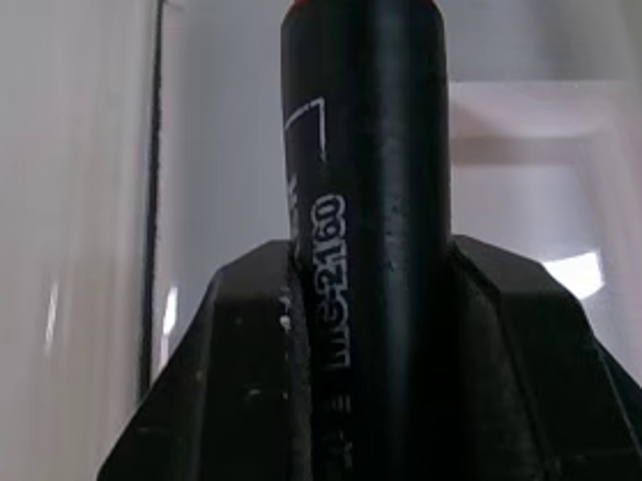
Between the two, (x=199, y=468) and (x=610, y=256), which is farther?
(x=610, y=256)

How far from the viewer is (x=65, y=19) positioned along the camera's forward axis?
0.14 meters

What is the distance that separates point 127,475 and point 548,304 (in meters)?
0.04

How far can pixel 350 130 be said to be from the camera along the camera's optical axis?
0.301 feet

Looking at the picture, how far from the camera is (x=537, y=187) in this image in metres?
0.16

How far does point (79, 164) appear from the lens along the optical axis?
0.14 metres

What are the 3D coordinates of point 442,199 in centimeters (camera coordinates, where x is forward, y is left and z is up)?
(9.4, -1.2, 0.4)

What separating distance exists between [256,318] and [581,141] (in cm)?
10.7

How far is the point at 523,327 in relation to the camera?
0.07 metres

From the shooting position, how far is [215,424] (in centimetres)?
6.6

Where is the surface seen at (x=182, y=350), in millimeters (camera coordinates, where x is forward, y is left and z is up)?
(78, 12, -9)

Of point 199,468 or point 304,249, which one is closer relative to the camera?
point 199,468

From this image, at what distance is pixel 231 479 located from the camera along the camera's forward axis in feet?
0.20

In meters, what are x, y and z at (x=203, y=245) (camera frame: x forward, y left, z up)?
(0.149, 0.019, -0.001)

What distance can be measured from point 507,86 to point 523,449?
11.3 cm

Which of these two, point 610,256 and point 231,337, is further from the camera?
point 610,256

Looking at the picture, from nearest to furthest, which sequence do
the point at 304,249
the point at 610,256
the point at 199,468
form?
the point at 199,468 < the point at 304,249 < the point at 610,256

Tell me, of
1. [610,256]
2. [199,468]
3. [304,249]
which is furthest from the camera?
[610,256]

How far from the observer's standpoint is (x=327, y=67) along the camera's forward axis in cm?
9.4

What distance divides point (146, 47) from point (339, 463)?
0.10m

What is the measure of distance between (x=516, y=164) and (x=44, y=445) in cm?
9.3

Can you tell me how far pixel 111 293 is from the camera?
0.471 ft

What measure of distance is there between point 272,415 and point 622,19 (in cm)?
14.2
